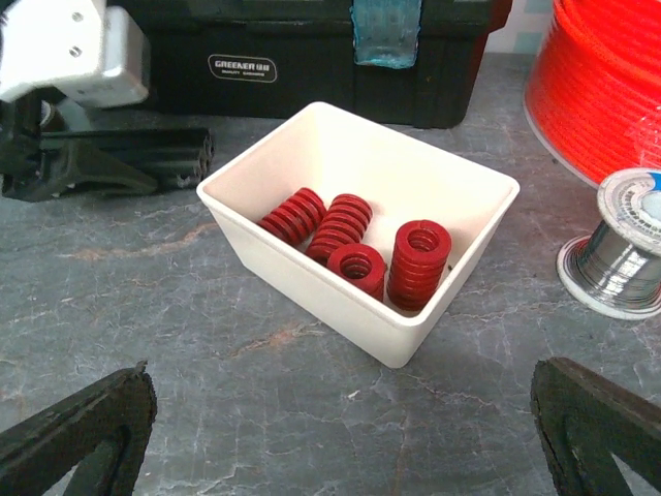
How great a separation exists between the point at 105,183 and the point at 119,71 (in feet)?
0.362

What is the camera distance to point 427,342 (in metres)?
0.240

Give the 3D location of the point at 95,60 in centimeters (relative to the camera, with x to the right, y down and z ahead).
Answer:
(-11.5, -9.8, 20.7)

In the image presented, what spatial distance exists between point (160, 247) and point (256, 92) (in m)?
0.166

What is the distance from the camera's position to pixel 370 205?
0.991 feet

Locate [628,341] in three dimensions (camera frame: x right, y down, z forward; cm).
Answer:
(17.5, 5.0, 23.1)

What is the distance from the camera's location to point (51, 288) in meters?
0.284

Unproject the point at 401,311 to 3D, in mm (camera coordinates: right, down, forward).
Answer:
(48, 36, 249)

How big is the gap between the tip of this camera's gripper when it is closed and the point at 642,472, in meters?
0.059

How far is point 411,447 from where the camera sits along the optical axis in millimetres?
206

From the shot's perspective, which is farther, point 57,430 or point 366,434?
point 366,434

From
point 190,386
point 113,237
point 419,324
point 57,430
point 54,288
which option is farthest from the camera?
point 113,237

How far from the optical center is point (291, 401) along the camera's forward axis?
0.736 ft

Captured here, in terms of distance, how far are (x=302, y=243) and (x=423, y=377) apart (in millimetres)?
116

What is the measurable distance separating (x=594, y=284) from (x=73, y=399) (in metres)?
0.270

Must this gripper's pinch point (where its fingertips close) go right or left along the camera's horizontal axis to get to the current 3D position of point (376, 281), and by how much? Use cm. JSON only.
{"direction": "right", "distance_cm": 2.6}

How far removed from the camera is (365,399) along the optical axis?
0.223 m

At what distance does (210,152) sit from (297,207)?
12.9 cm

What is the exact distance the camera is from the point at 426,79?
1.054 ft

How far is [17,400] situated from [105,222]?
0.137m

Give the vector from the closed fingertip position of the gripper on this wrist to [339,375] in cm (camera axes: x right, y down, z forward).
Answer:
(0.9, 3.6, 13.6)

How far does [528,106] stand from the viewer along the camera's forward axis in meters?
0.369

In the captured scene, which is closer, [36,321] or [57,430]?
[57,430]

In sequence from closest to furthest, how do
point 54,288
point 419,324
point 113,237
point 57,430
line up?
point 57,430 → point 419,324 → point 54,288 → point 113,237

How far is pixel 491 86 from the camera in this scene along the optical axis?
16.01 inches

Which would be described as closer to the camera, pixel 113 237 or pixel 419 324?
pixel 419 324

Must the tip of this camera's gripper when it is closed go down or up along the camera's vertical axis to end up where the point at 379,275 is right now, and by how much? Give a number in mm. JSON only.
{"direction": "up", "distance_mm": 22}
